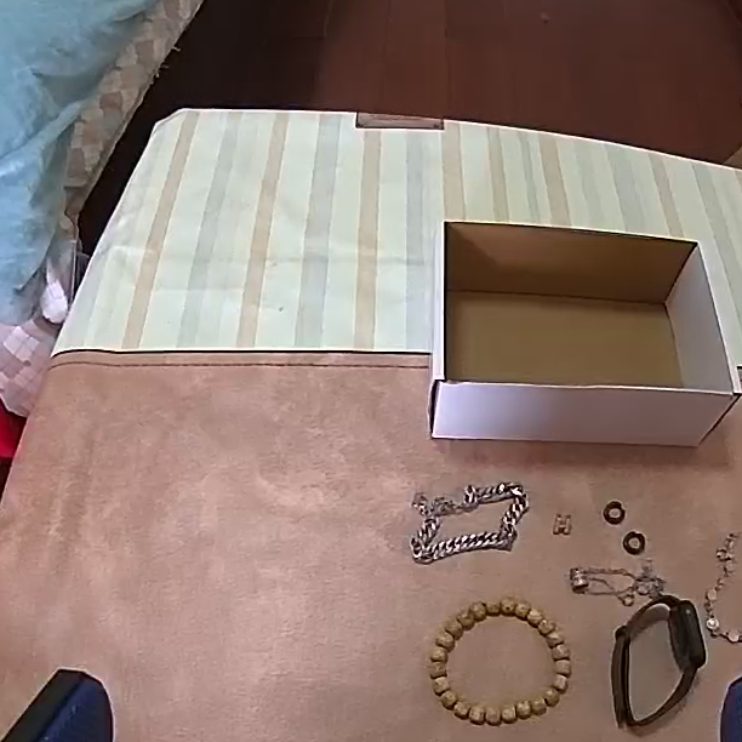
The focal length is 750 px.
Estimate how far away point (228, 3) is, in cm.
141.8
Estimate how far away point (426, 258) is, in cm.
53.1
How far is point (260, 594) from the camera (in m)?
0.422
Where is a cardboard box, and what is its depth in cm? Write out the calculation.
Location: (564, 334)
Edges: (435, 329), (726, 340)
Size in pixels = sqrt((726 - 435)**2 + (340 - 329)**2) = 291 px
Actual size ~ 19.7 cm
Depth = focal length * actual size / size in pixels = 750 * 19.7 / 291 = 50.8 cm
